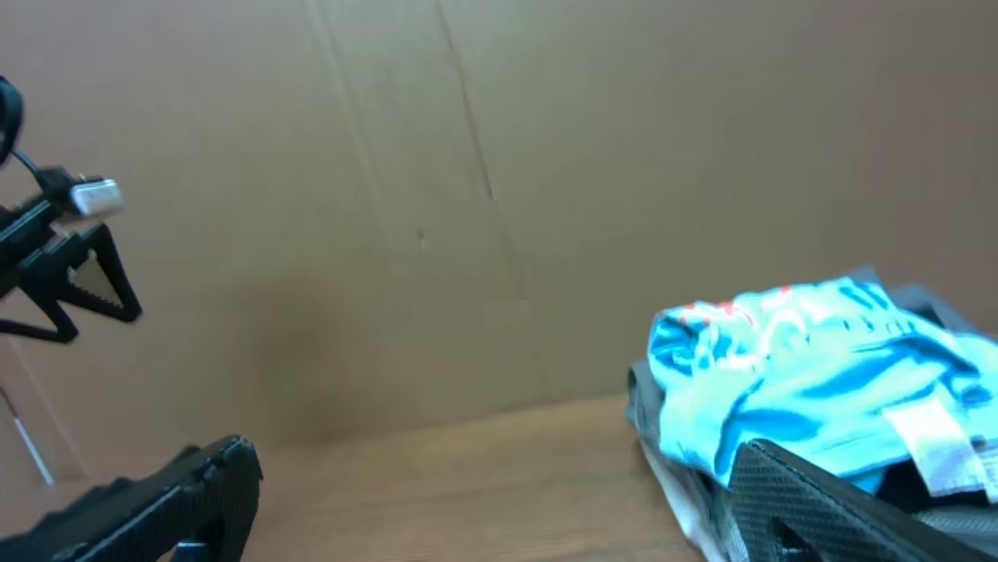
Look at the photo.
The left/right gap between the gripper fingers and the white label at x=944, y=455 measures 232 mm to the right.
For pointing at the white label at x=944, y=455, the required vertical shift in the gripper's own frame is down.
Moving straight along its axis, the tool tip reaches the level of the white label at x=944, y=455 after 128 mm.
